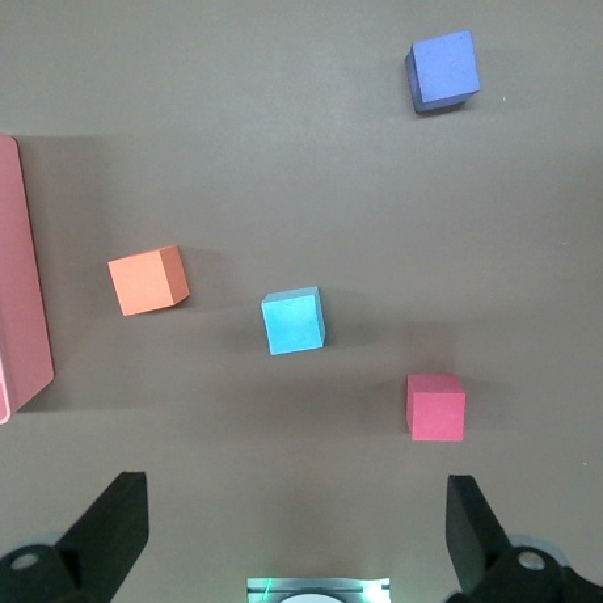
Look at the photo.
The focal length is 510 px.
On which side, left or right, of the fingers is the sky-blue block at (x=294, y=320)?
left
How far must the end effector move forward until its tips are level with the sky-blue block at (x=294, y=320)? In inches, please. Just the number.
15.2
